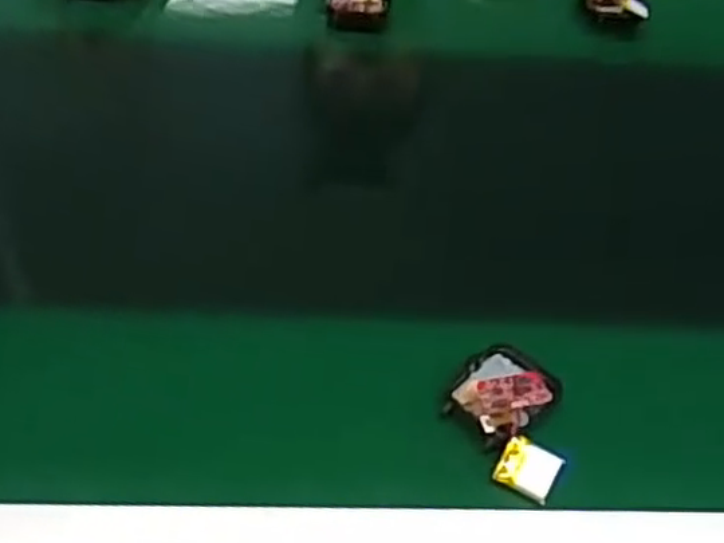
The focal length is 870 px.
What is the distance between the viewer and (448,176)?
1.626m

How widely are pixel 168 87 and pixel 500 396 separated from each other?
646mm

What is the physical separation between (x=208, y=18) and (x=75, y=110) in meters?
0.294

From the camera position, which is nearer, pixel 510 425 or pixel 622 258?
pixel 510 425

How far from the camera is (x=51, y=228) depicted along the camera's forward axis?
84.1 cm

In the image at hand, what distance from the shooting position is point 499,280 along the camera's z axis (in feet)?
5.370

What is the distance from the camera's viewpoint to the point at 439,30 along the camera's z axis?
119.8cm

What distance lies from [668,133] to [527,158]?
9.69 inches

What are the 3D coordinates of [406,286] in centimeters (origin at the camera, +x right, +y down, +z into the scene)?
(8.5, 3.1, 167.6)

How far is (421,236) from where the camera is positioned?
1660 mm

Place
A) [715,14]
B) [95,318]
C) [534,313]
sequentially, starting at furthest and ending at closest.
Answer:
1. [534,313]
2. [715,14]
3. [95,318]

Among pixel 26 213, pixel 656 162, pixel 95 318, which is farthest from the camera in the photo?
pixel 656 162

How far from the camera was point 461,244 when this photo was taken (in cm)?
165.0

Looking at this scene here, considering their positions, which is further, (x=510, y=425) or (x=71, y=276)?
(x=71, y=276)

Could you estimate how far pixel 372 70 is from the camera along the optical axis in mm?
1087

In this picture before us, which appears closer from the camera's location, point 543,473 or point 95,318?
point 543,473

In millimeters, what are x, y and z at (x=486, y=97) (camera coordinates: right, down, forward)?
(219, -308, 1586)

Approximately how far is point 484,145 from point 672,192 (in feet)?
1.112

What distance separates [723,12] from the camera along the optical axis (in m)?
1.292

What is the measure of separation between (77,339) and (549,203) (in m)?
0.931

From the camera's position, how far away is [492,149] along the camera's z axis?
1.591 metres

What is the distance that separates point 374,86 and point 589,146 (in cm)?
54.9

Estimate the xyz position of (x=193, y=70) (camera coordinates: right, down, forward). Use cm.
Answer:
(-17.5, -20.6, 90.8)
